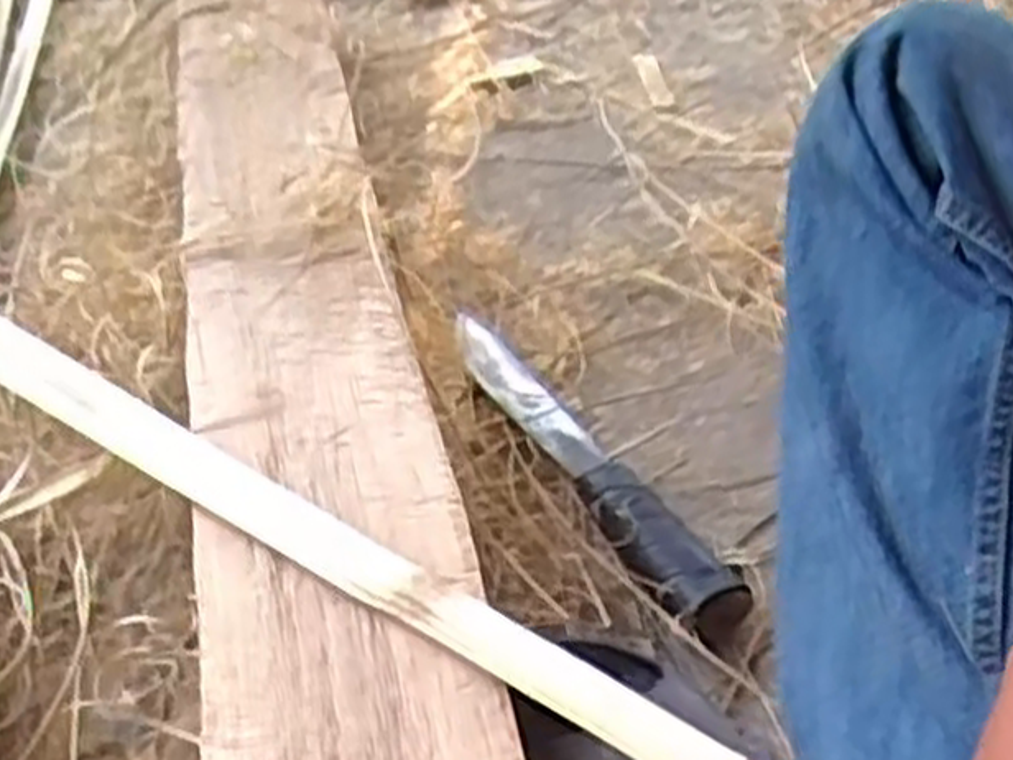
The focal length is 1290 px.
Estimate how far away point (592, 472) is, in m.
0.796
